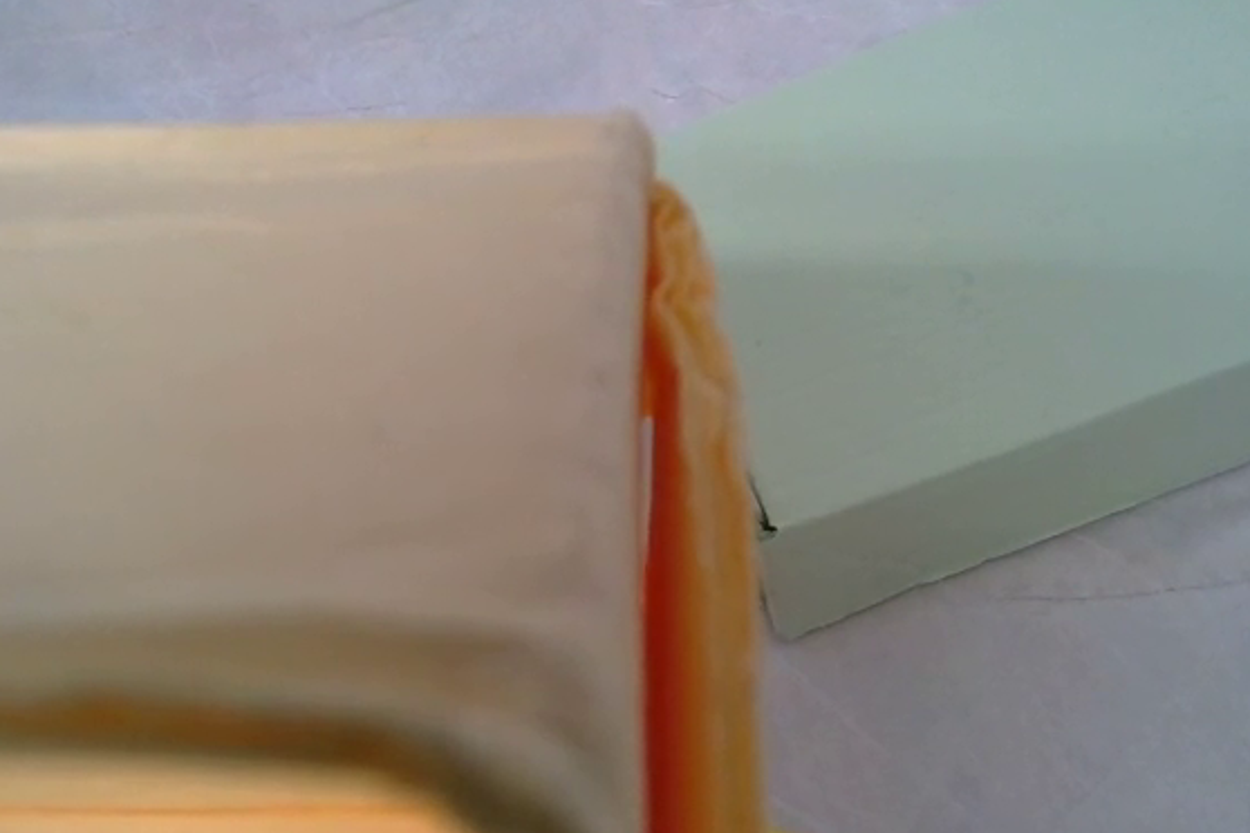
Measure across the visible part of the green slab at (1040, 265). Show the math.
Actual size: about 10.9 cm
Edges: (947, 20), (1131, 501)
Apparent size = sqrt((1131 - 947)^2 + (501 - 20)^2) = 515 px
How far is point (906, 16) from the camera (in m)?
0.251
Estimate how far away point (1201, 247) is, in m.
0.150
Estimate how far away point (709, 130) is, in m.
0.193
